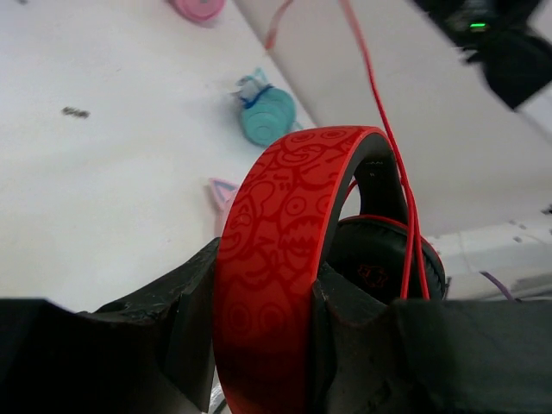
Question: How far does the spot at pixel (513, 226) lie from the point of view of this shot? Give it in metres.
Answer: Around 0.452 meters.

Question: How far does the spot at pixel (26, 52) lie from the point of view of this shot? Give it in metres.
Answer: Around 0.402 meters.

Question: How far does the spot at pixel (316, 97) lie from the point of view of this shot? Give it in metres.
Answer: Around 0.840 meters.

